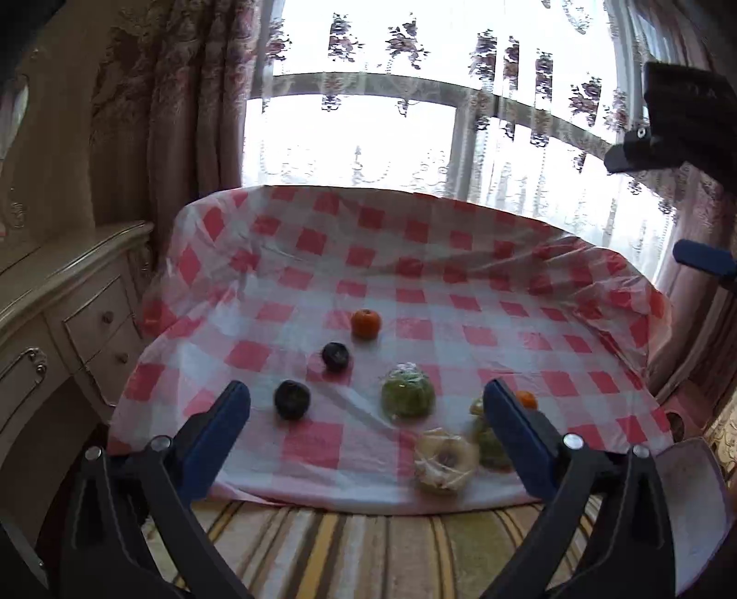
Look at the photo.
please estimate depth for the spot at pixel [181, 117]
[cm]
43.8 centimeters
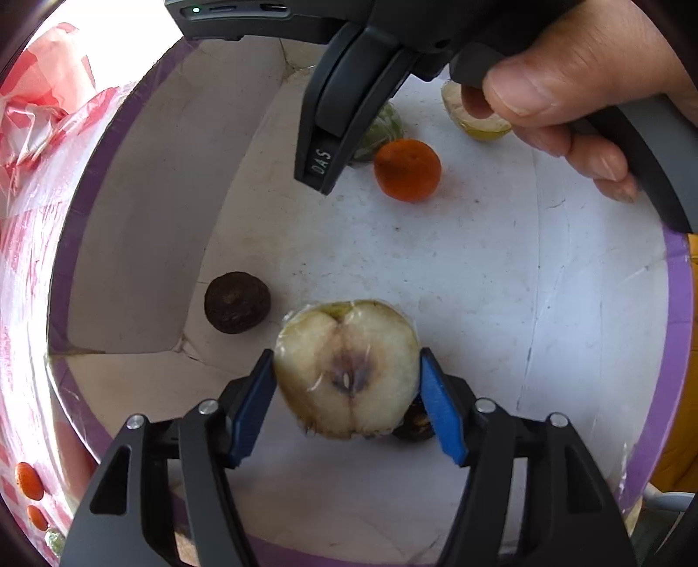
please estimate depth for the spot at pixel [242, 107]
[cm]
16.6 centimeters
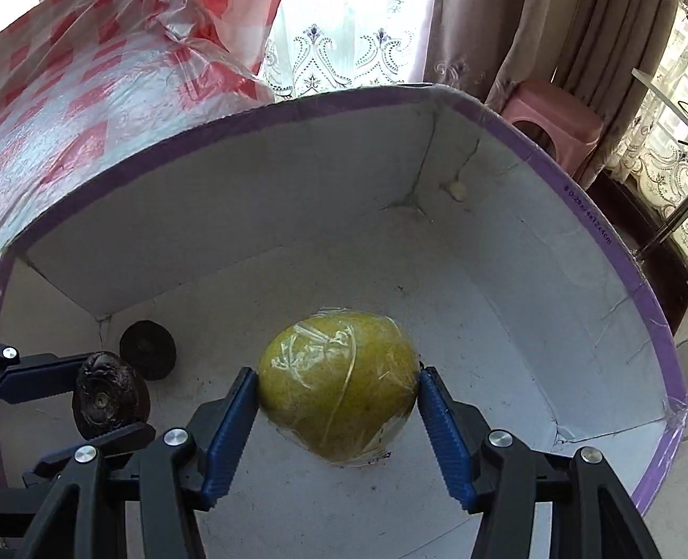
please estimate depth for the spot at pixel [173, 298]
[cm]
21.9 centimeters
